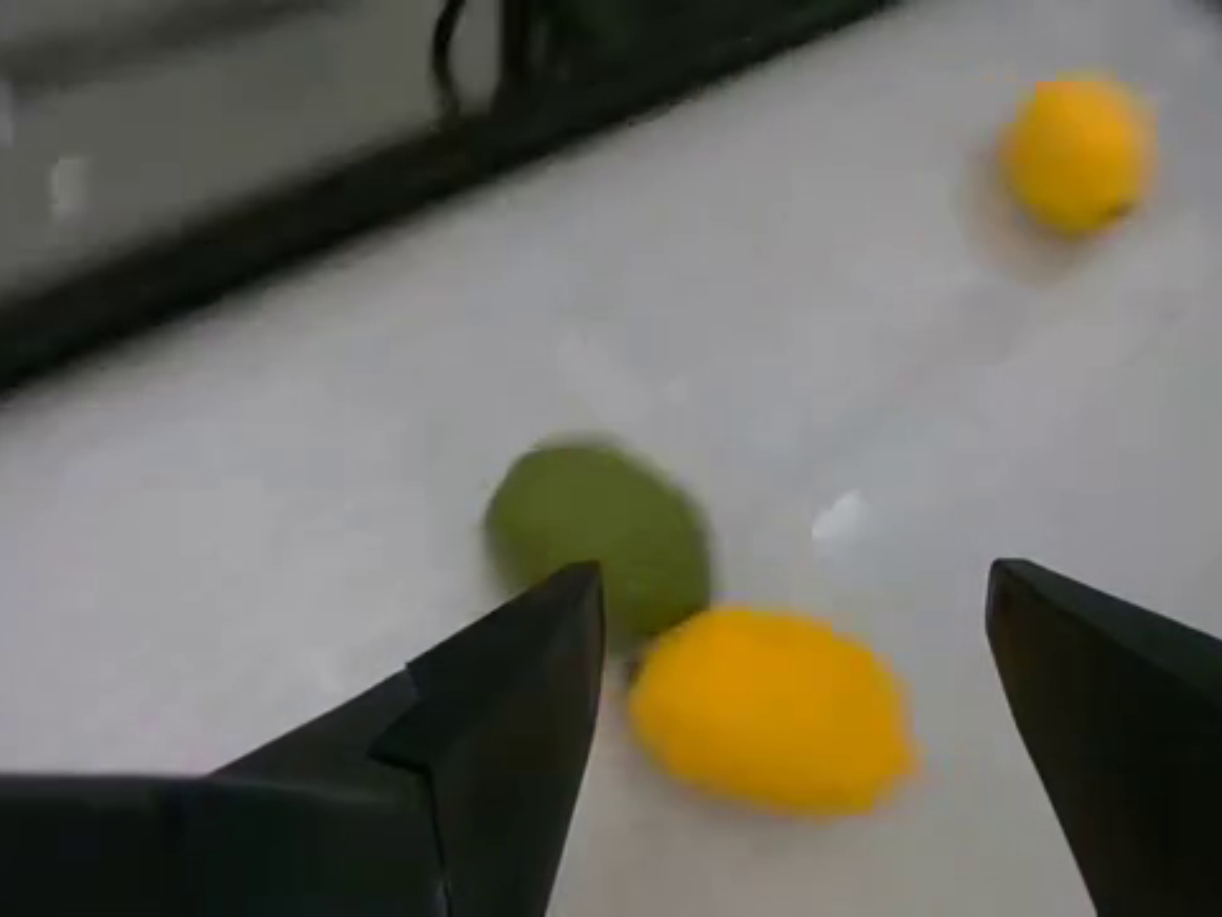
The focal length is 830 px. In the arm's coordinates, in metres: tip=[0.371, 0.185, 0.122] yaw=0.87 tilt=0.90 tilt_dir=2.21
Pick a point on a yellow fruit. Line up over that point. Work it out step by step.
Yellow fruit: pixel (770, 706)
Where the gripper would land: (646, 748)
Gap right in the picture ~ 0.024 m
Gap up in the picture ~ 0.007 m
Picture right, in the arm's axes = (cos(yaw), sin(yaw)) = (cos(0.87), sin(0.87)) = (0.645, 0.764)
Picture up, in the arm's axes = (-sin(yaw), cos(yaw)) = (-0.764, 0.645)
Move = gap right * picture right + gap up * picture up = 0.024 * (0.645, 0.764) + 0.007 * (-0.764, 0.645) = (0.010, 0.023) m
Target = tip + move = (0.371, 0.185) + (0.010, 0.023) = (0.381, 0.208) m
Length of the move = sqrt(0.010**2 + 0.023**2) = 0.025 m
Lined up already (within 0.02 m)? 0.025 >= 0.02, so no
